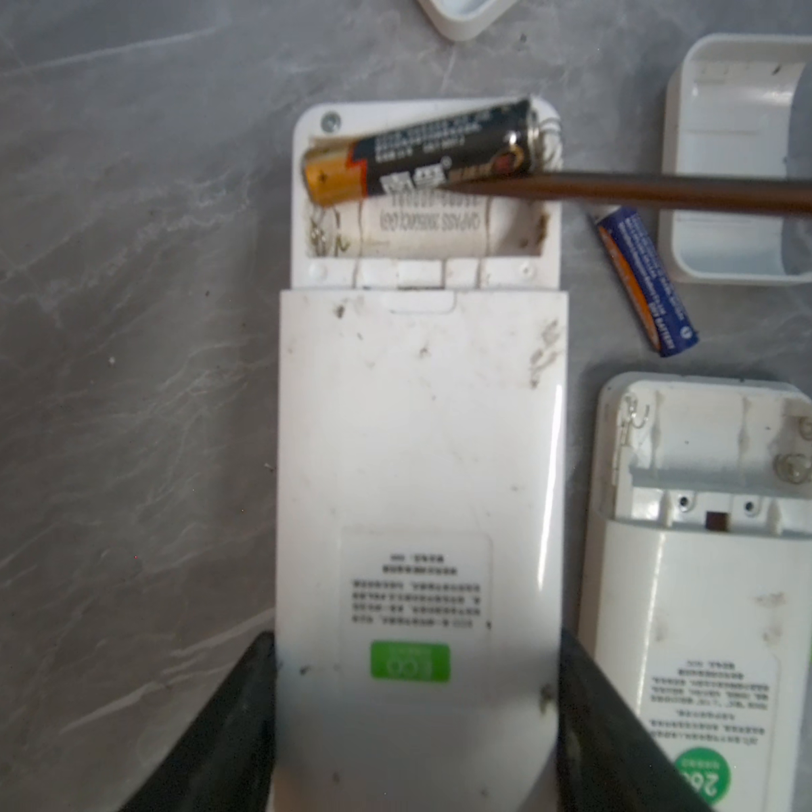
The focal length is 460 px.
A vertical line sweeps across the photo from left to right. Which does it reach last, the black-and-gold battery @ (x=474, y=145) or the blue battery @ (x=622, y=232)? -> The blue battery
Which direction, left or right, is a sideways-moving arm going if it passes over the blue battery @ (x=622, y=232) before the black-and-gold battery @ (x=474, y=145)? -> Left
